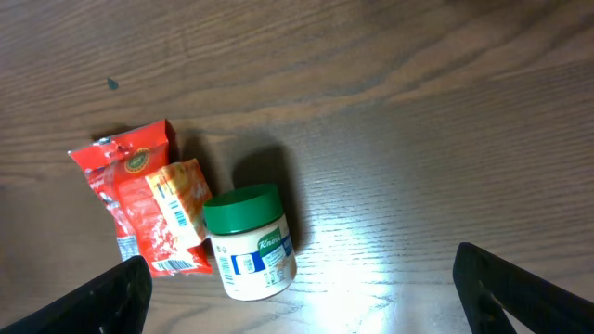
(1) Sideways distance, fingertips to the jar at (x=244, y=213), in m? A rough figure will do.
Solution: 0.04 left
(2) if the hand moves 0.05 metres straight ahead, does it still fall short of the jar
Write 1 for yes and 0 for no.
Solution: 1
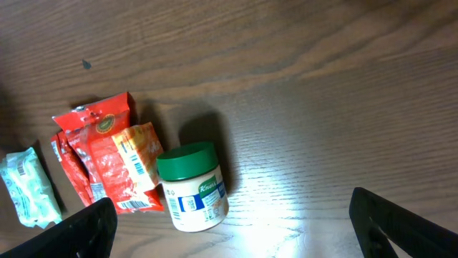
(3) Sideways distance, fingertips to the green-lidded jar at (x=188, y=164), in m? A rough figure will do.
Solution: 0.04 left
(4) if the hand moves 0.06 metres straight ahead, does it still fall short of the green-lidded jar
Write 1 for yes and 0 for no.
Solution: 1
